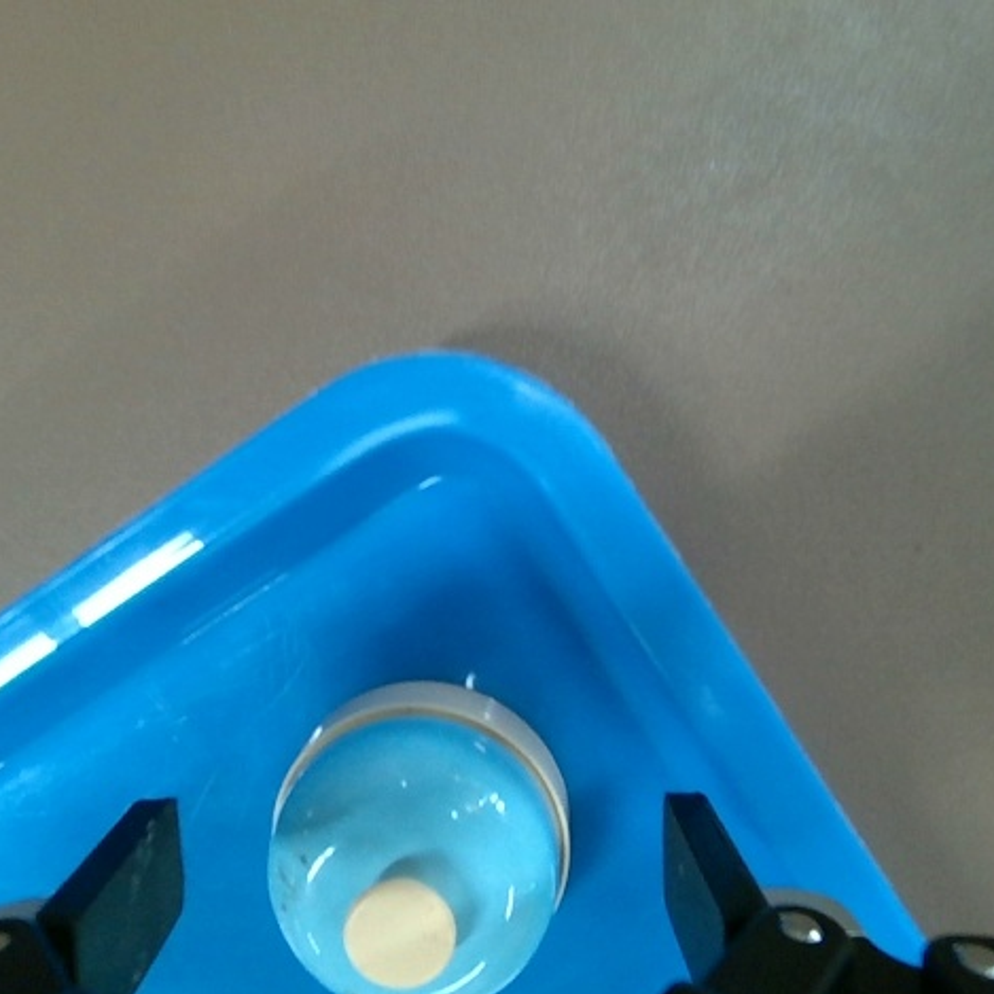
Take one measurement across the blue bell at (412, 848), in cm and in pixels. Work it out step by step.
Actual span ≈ 6.1 cm
Endpoints: (270, 848), (569, 848)
Apparent span = 569 - 270 = 299 px
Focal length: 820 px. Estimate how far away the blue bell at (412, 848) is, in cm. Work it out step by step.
Depth = focal length * actual span / apparent span = 820 * 6.1 / 299 = 16.7 cm
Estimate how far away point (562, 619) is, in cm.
18.0
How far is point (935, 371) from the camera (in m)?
0.170
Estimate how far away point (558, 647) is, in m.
0.181
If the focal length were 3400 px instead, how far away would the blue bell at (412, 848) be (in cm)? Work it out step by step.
Depth = focal length * actual span / apparent span = 3400 * 6.1 / 299 = 69.4 cm
